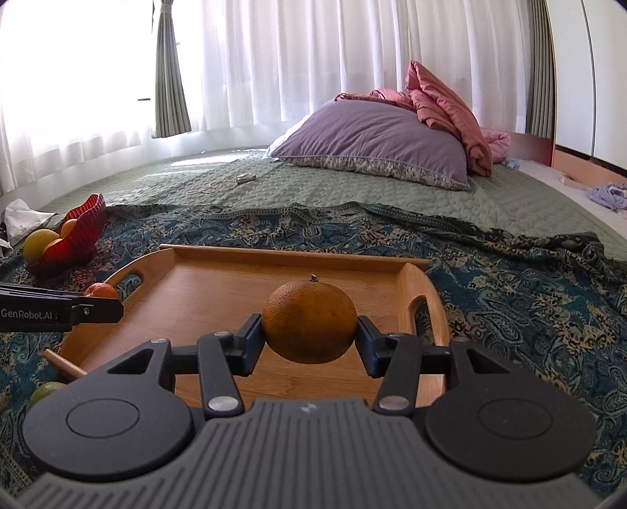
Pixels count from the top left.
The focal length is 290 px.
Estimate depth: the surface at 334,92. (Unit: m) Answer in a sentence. The range from the camera to the surface at 334,92 is 1.454 metres.
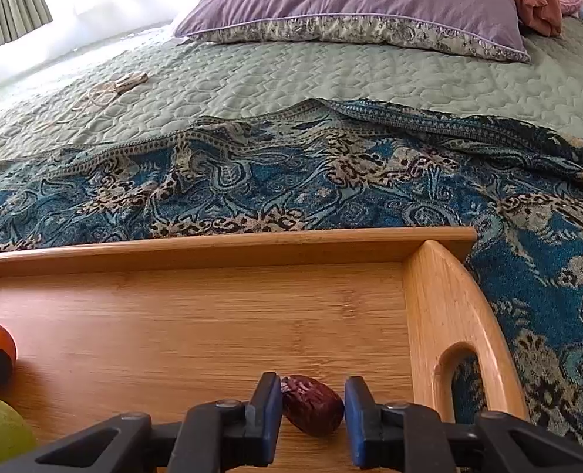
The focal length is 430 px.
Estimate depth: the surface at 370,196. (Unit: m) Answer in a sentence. The range from the camera to the surface at 370,196 is 0.313 metres.
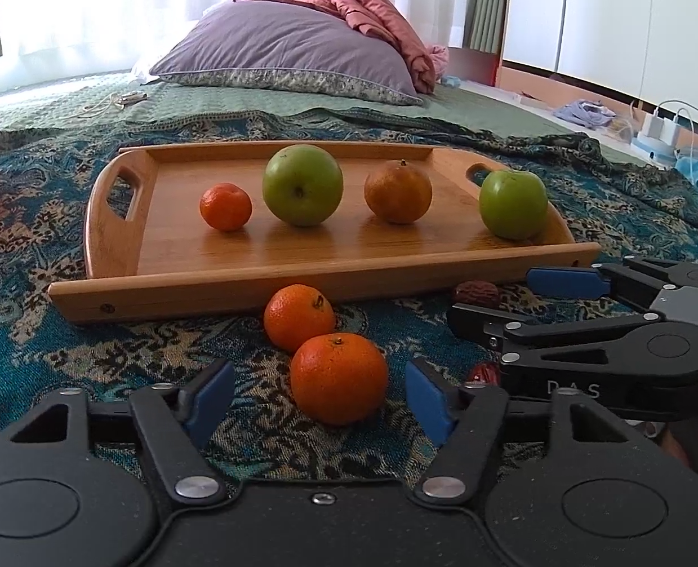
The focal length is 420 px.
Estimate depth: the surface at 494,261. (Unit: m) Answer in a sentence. The range from the camera to the surface at 494,261 is 0.260 metres.
